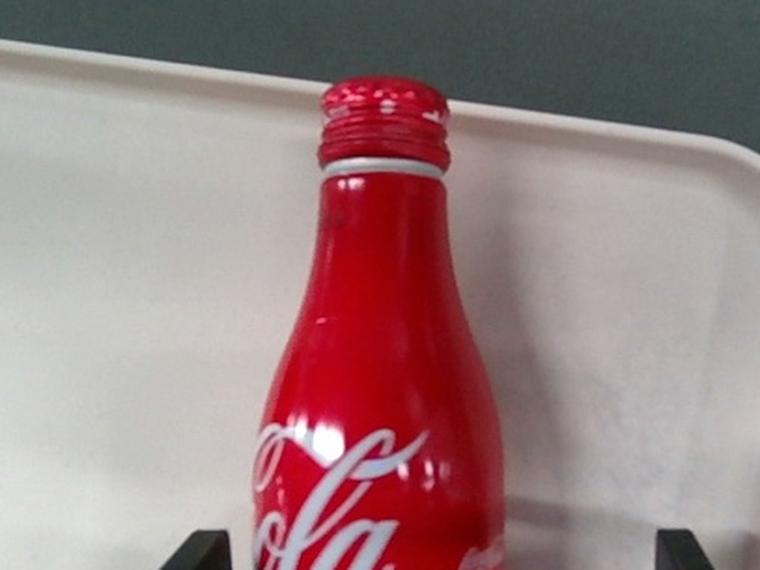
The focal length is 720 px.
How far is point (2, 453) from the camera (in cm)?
20.7
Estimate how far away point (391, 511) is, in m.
0.131
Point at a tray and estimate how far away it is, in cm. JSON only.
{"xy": [96, 219], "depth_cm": 20.9}
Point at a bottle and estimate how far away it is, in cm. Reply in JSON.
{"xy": [380, 548], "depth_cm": 13.0}
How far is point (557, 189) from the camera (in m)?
0.184
